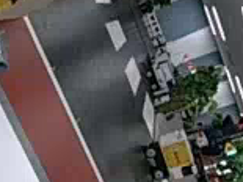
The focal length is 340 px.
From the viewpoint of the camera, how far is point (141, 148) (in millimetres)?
5523

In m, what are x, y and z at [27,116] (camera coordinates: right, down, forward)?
(-0.629, 0.171, 2.207)

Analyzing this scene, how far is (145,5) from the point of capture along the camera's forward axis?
11990mm

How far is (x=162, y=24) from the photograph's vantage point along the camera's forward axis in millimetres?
11671

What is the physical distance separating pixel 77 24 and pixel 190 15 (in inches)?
300.20

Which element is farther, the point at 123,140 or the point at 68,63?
the point at 123,140

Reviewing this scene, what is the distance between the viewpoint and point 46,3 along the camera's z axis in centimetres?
249.1

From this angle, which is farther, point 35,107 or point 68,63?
point 68,63

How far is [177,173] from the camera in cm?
542.0

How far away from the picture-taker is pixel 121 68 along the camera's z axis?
640.3 cm

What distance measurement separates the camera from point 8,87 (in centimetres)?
211.8

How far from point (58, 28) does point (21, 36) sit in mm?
1085

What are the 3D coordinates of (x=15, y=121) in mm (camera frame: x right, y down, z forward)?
(-654, 185, 2014)

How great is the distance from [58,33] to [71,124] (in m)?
1.15

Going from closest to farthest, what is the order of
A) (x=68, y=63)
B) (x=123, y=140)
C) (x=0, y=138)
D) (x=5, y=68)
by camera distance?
(x=0, y=138)
(x=5, y=68)
(x=68, y=63)
(x=123, y=140)

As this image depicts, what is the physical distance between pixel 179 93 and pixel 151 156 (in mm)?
3830

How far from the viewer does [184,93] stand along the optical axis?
9145mm
